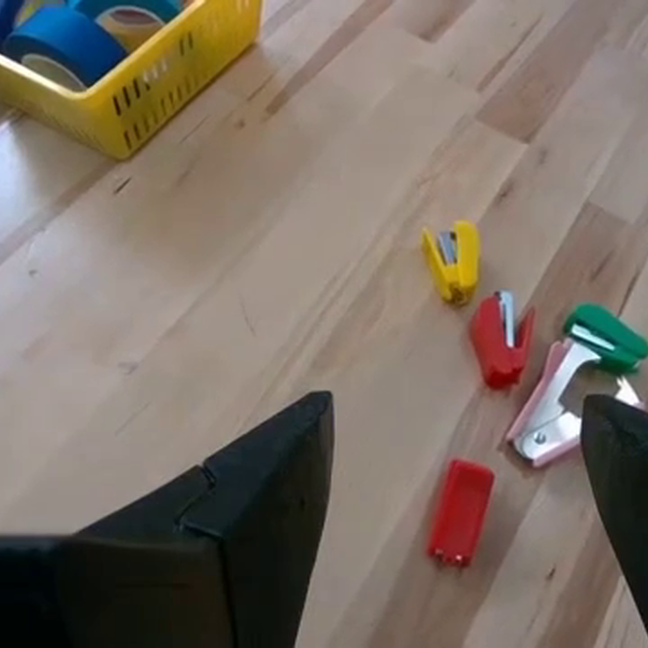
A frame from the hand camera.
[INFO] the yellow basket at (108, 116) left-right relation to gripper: Left.
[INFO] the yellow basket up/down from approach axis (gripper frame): Up: 57mm.
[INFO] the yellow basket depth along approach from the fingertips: 197mm.
